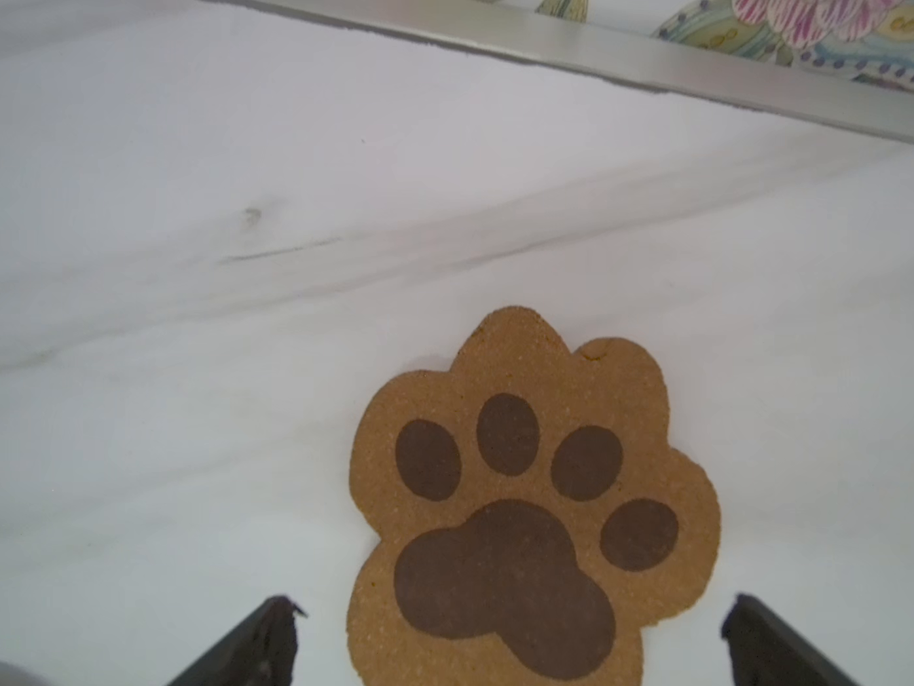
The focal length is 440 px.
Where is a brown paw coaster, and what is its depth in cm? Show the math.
Position in the image: (538, 511)
Edge pixels: (350, 466), (702, 591)
Apparent size = √((702 − 350)² + (591 − 466)²) = 374 px
Physical size ≈ 11.7 cm
Depth = focal length × physical size / apparent size = 440 × 11.7 / 374 = 13.8 cm
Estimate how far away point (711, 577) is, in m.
0.142
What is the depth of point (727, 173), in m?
0.163
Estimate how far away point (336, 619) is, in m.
0.138
